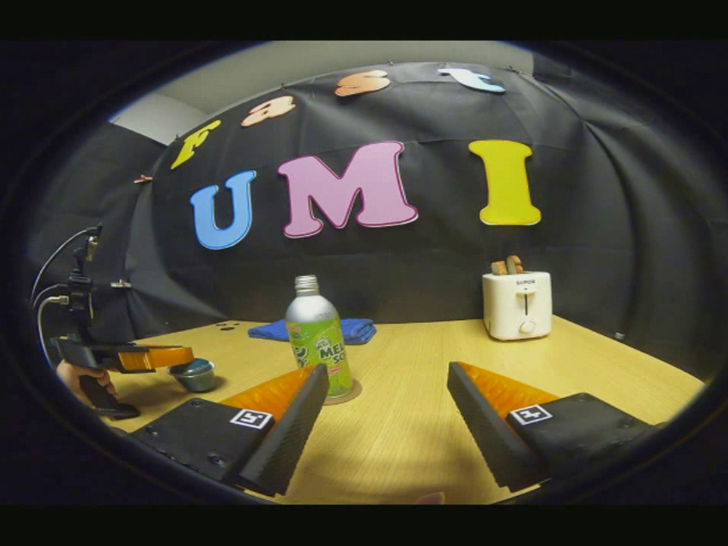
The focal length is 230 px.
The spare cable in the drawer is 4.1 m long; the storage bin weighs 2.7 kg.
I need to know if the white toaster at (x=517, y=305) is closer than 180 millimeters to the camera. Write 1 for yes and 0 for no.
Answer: 0
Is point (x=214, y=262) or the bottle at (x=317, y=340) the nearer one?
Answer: The bottle at (x=317, y=340).
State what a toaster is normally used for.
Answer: Toasting bread
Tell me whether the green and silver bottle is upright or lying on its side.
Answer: The bottle is standing upright.
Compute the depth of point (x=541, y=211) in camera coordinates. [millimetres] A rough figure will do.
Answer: 437 millimeters.
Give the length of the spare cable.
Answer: 4.1 m
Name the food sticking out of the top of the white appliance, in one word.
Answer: Bread
